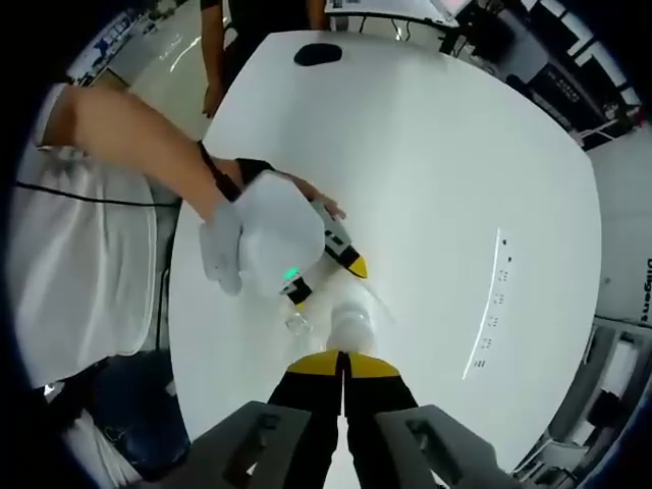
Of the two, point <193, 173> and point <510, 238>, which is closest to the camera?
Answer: Point <193, 173>.
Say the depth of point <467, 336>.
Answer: About 30.6 centimetres.
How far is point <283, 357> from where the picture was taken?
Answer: About 30.3 centimetres.
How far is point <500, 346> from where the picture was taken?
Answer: About 30.6 centimetres.
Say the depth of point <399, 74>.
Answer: About 31.6 centimetres.
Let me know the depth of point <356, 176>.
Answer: About 31.0 centimetres.
